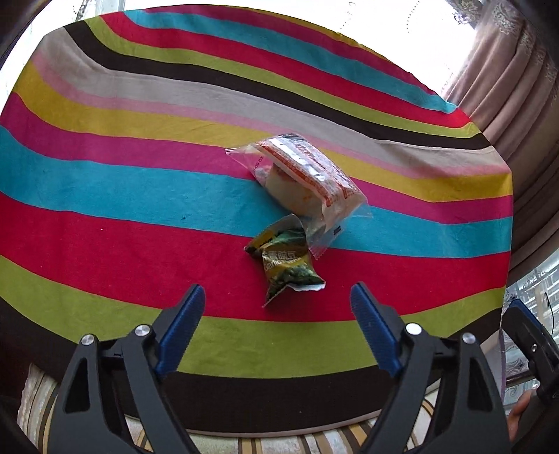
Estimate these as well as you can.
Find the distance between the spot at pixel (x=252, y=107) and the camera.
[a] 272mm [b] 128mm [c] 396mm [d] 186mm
a
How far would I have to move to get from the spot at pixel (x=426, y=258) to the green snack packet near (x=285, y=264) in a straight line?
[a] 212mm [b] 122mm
a
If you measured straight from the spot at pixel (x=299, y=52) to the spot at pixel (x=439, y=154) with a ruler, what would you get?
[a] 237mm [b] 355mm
b
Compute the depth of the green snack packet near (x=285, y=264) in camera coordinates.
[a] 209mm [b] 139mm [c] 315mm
b
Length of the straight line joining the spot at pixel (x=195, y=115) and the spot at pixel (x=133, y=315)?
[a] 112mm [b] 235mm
b
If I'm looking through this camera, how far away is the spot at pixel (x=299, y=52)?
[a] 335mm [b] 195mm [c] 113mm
a
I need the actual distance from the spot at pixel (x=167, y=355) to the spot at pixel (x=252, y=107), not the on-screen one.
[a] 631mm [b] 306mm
b
